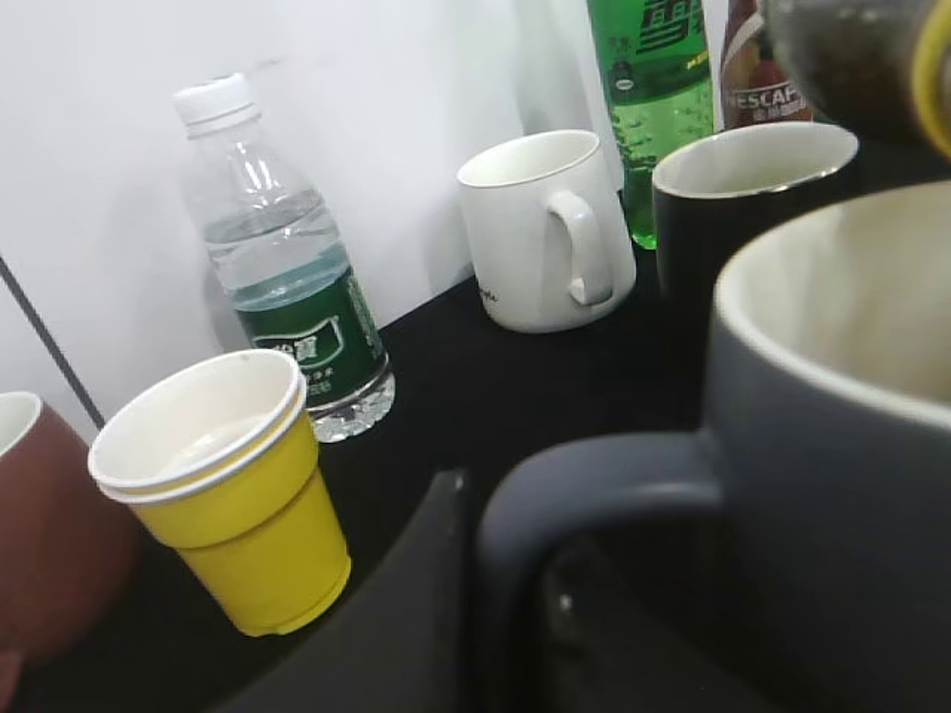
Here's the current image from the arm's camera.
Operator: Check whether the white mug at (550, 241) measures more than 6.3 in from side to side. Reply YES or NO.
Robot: NO
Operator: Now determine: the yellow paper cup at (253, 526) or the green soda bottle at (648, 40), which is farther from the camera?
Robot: the green soda bottle
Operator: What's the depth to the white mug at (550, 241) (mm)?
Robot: roughly 362 mm
